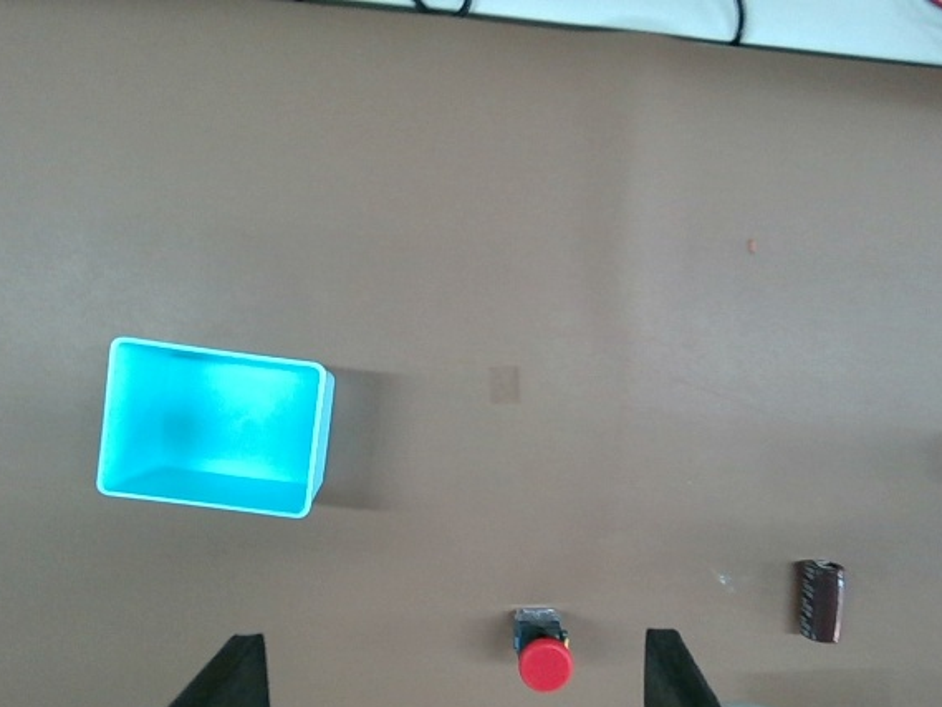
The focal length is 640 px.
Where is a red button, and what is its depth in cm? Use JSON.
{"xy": [545, 663], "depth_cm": 46.1}
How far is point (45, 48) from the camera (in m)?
0.480
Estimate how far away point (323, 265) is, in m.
0.502
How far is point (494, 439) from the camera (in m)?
0.519
